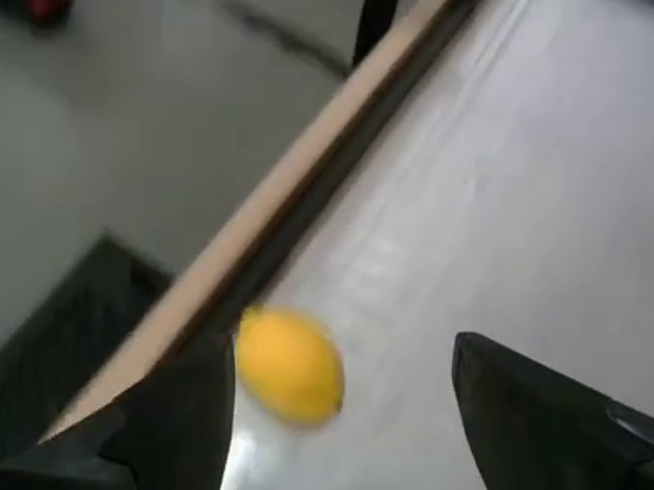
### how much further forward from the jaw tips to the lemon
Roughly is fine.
15 centimeters

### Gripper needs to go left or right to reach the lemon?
left

